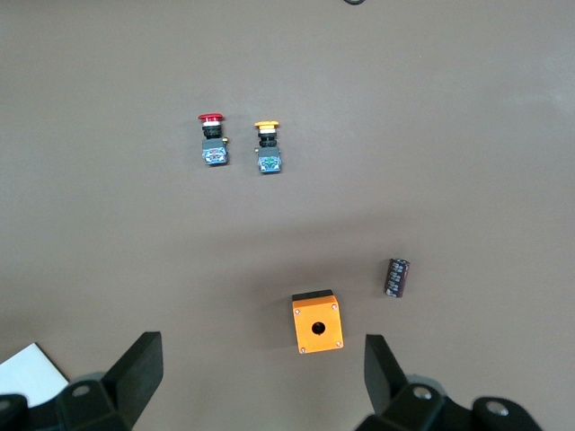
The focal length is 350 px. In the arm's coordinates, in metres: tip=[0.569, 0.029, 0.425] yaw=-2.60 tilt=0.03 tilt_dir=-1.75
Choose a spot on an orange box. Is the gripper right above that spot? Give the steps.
Orange box: at (316, 309)
Spot straight below the gripper: (276, 227)
Gap right in the image: about 0.062 m
Gap up in the image: about -0.125 m
Image right, in the arm's axes = (cos(yaw), sin(yaw)) = (cos(-2.60), sin(-2.60)) = (-0.857, -0.516)
Image up, in the arm's axes = (-sin(yaw), cos(yaw)) = (0.516, -0.857)
Move = gap right * image right + gap up * image up = 0.062 * (-0.857, -0.516) + (-0.125) * (0.516, -0.857) = (-0.118, 0.075) m
New position = tip + move = (0.569, 0.029) + (-0.118, 0.075) = (0.451, 0.104) m
Length of the move = sqrt((-0.118)^2 + 0.075^2) = 0.140 m
Lined up (within 0.02 m)? 0.140 >= 0.02, so no
